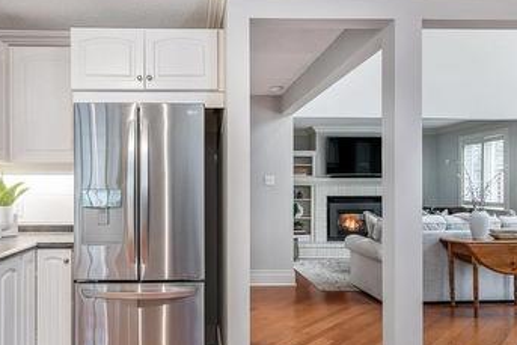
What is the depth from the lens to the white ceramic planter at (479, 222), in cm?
431.2
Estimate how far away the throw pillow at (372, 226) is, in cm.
513.1
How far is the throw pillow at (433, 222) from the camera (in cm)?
479.7
